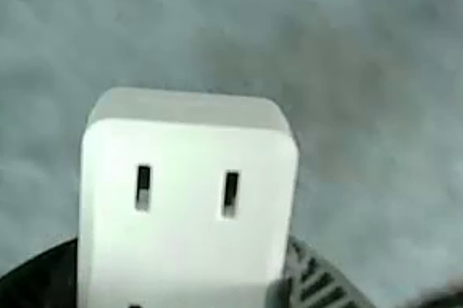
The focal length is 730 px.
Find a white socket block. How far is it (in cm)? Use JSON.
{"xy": [189, 173], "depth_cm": 10.3}
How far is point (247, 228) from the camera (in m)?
0.106
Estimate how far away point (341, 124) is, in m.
0.156
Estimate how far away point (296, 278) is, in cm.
11.3
